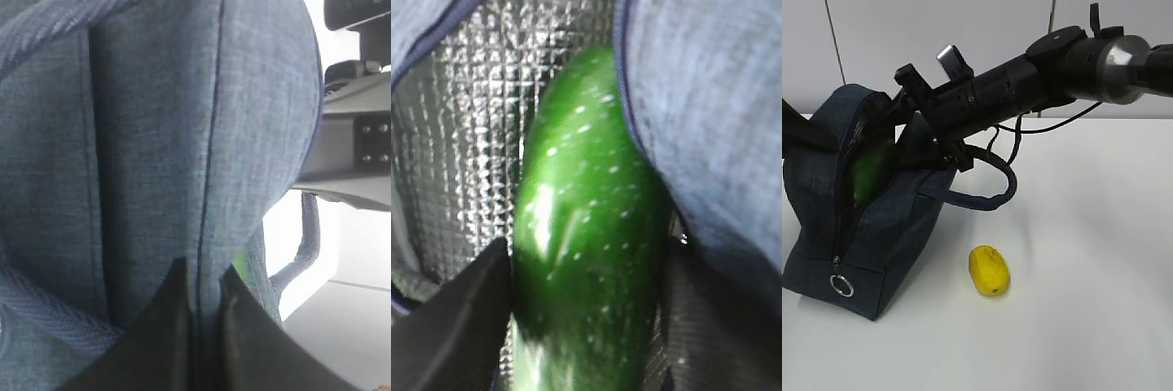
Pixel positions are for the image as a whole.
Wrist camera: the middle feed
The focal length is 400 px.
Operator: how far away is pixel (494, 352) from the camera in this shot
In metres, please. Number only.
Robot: 0.103
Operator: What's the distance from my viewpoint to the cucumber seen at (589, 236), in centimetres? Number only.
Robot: 9.4
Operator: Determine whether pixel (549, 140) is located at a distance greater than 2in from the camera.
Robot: Yes
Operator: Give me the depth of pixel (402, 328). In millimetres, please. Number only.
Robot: 75
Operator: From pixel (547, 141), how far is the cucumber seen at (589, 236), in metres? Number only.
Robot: 0.026
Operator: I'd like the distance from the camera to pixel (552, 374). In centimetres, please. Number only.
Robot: 10.5
